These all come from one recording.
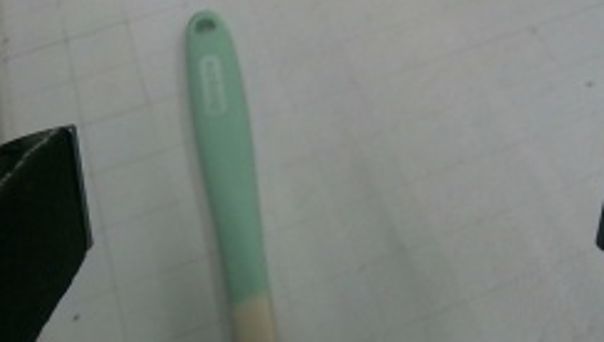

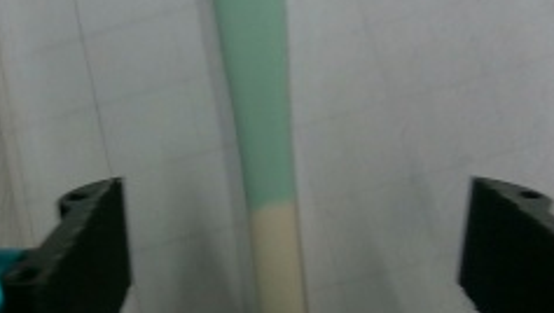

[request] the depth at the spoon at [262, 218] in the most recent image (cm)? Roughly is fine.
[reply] 12
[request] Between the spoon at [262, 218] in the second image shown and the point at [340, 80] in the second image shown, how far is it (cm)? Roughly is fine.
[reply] 4
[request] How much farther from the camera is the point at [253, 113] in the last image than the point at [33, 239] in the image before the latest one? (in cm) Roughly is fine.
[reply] 5
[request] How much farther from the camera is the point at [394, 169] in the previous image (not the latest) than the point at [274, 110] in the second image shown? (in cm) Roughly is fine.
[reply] 5
